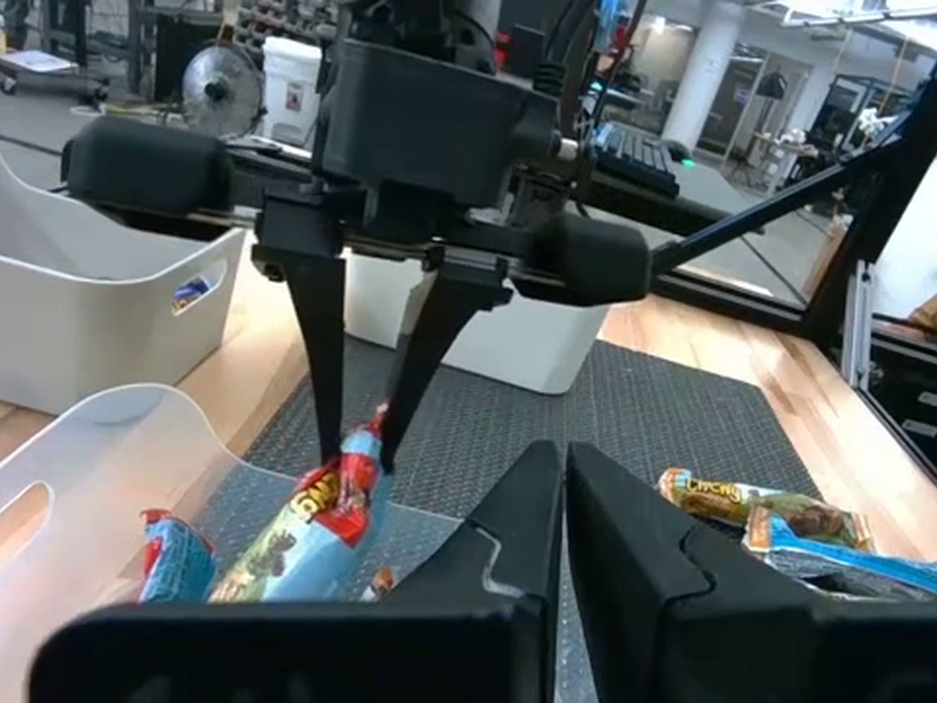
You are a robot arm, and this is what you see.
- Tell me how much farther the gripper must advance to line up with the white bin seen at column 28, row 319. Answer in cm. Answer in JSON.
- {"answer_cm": 18.4}
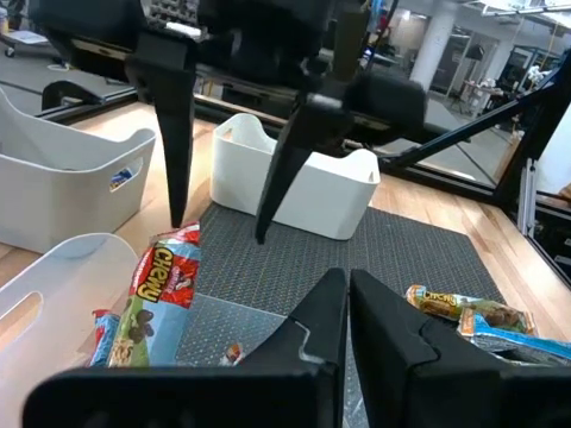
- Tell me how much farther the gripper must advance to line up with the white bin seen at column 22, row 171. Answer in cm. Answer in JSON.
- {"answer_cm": 17.9}
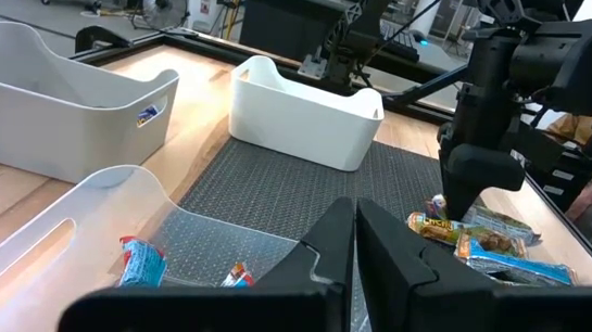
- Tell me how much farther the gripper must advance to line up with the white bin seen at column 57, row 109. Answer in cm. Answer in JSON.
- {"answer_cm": 17.9}
